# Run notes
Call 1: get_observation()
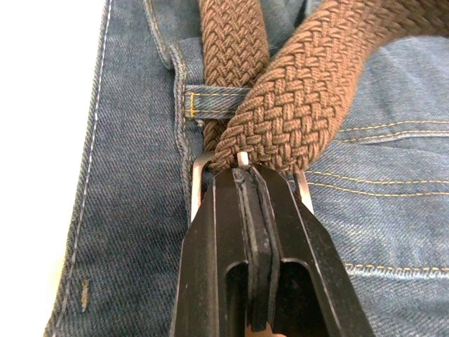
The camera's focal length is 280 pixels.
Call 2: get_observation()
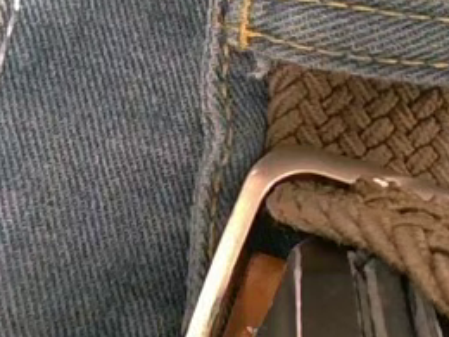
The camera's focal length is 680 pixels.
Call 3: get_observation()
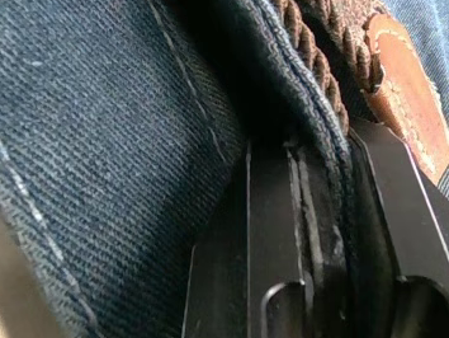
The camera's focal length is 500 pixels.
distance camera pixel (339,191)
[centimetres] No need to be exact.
Around 8 cm.

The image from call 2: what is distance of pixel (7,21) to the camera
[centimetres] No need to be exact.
Around 11 cm.

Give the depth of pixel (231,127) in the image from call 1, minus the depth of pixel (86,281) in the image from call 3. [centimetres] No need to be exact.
2 cm.

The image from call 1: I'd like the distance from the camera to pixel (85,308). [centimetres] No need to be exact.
Around 8 cm.

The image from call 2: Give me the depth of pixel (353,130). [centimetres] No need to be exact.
Around 10 cm.

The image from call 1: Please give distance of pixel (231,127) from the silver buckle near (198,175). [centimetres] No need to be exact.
Around 2 cm.

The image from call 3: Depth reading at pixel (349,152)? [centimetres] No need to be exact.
Around 8 cm.

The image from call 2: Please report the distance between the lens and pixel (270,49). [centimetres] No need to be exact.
Around 10 cm.

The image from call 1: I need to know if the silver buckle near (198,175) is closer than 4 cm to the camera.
Nope.

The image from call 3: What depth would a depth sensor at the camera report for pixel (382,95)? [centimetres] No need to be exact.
Around 9 cm.

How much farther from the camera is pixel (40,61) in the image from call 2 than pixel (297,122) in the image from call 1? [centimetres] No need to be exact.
2 cm.

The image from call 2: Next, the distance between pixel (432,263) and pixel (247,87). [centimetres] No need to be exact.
Around 5 cm.

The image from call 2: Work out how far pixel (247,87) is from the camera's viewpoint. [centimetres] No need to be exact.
Around 10 cm.

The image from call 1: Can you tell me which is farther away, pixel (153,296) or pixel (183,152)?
Pixel (183,152).

